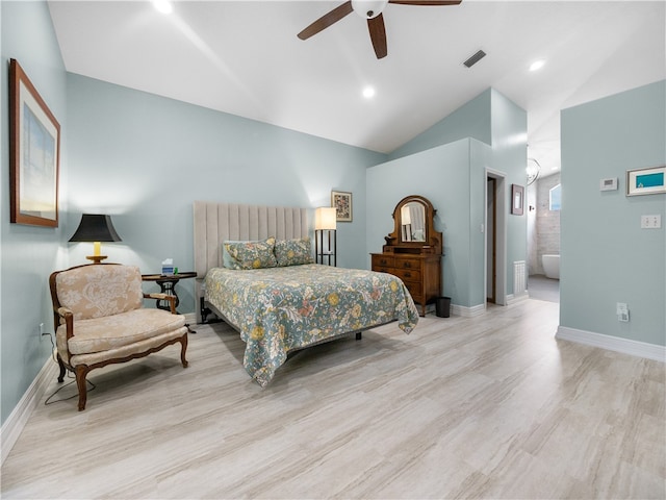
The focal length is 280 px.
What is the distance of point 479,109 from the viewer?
457 centimetres

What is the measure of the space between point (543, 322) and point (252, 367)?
374cm

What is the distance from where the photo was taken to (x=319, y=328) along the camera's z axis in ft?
7.89

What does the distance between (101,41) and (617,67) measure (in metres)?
6.75

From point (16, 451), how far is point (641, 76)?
792cm

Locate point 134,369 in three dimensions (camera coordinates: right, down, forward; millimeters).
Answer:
(-1710, 1028, 2449)

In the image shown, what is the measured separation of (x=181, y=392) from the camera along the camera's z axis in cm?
209

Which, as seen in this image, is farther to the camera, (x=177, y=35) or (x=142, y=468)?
(x=177, y=35)

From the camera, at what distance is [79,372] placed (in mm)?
1843

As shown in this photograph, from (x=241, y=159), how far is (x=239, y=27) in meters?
1.70

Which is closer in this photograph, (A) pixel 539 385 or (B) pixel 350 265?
(A) pixel 539 385

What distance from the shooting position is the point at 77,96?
312 centimetres

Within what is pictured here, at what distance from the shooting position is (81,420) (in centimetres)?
175

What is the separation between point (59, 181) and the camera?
2.68 m

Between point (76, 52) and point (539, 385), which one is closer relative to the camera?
point (539, 385)

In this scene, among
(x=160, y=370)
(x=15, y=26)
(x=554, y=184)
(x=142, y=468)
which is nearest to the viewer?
(x=142, y=468)

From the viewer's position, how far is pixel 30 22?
6.61ft

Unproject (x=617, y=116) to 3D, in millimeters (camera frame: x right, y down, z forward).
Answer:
(2714, -1275, 2707)

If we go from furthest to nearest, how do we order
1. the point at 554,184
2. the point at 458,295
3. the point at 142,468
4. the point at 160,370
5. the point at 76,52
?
the point at 554,184 > the point at 458,295 > the point at 76,52 > the point at 160,370 > the point at 142,468

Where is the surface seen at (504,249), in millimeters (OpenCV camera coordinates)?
(2834, -9, 4699)

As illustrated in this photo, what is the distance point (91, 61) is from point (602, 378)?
5.61 meters

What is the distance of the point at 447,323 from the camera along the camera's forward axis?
3768mm

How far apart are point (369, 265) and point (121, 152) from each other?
4387mm
